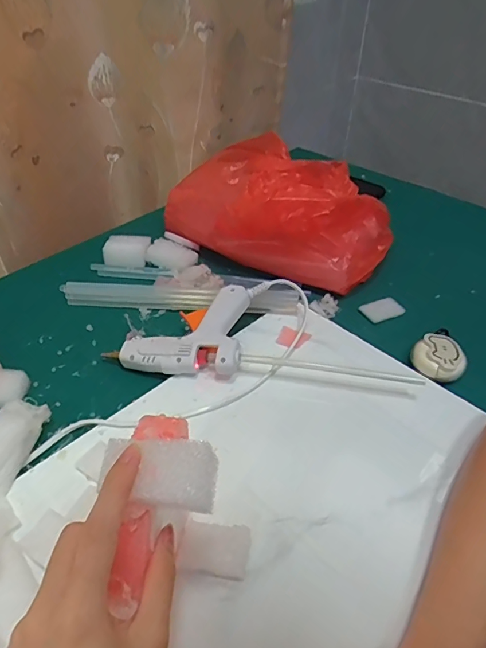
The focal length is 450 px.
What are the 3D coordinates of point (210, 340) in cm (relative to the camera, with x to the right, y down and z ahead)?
(-3.2, 1.6, 43.5)

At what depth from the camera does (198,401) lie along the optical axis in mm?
416

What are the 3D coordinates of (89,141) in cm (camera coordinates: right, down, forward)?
(-23.7, -28.1, 69.6)

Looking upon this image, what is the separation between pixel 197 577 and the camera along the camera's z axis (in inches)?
12.04

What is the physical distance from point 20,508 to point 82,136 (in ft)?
1.812

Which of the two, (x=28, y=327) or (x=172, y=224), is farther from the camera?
(x=172, y=224)

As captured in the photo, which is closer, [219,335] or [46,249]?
[219,335]

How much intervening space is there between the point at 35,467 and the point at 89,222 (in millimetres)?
492

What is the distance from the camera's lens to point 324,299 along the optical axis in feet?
1.736

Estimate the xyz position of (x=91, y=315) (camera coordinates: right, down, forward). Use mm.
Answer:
(-172, -9, 513)

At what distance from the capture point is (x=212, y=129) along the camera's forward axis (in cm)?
71.7

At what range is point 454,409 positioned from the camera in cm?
41.7

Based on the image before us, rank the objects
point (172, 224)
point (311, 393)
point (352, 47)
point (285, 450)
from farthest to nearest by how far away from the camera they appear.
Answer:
point (352, 47), point (172, 224), point (311, 393), point (285, 450)

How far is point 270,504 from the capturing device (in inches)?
13.63

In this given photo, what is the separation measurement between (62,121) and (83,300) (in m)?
0.302

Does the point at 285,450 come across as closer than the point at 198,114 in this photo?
Yes

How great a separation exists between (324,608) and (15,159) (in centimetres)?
59.7

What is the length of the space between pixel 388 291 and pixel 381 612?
349mm

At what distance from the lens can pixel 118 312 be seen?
1.697 feet

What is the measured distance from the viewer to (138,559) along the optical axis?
22.6 cm

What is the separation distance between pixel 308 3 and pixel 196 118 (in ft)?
1.499

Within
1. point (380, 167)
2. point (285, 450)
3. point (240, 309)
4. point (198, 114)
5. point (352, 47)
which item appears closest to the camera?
point (285, 450)

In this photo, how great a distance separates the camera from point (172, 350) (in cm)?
43.1
